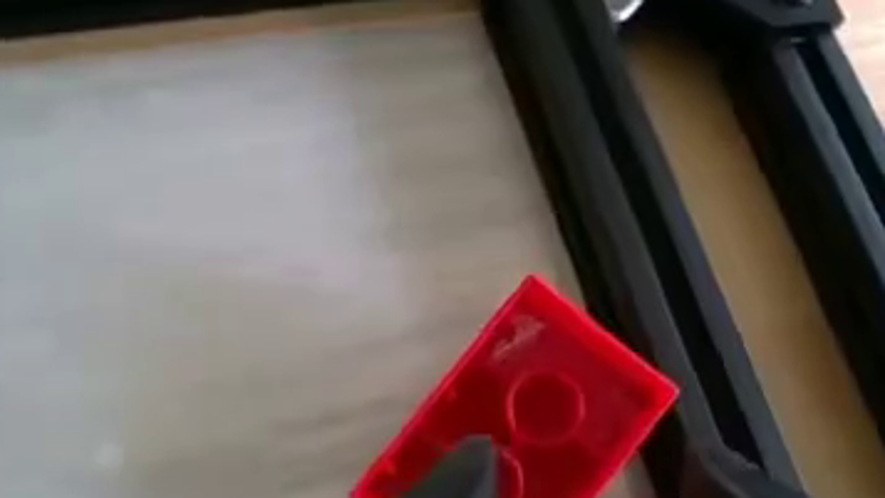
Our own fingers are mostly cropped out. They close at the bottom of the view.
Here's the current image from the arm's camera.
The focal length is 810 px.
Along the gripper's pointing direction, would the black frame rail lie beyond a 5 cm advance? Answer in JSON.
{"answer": true}
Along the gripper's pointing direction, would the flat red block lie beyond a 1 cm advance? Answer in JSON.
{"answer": true}
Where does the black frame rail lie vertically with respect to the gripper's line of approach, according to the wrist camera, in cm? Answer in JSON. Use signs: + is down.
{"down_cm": -1.9}
